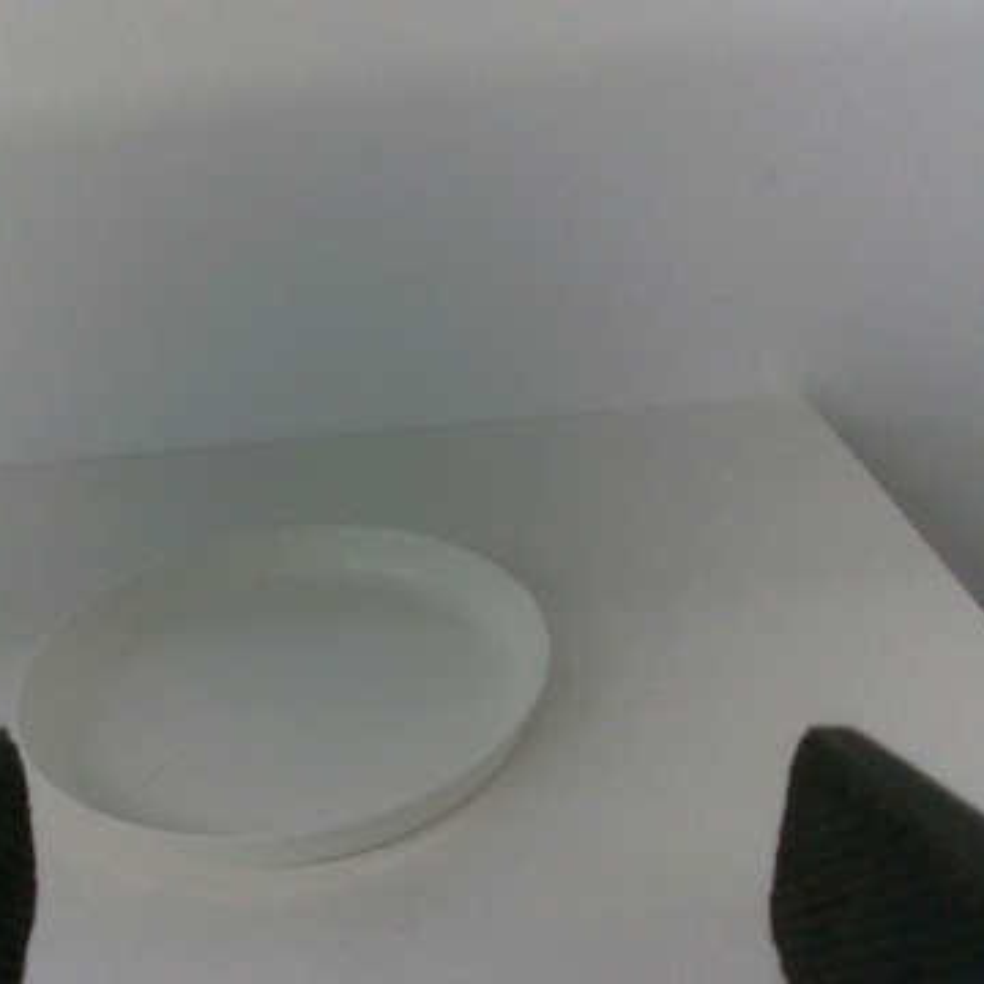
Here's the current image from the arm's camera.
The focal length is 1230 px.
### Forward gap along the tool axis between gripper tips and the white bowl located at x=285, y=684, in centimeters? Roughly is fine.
30 cm

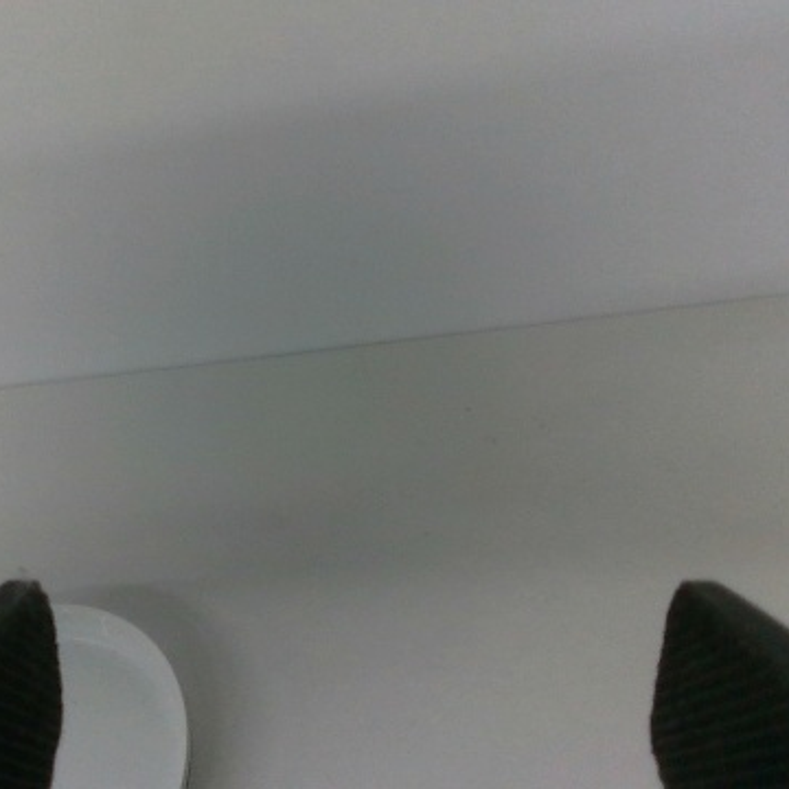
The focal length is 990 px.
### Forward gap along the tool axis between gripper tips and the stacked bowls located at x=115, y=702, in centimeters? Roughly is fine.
32 cm

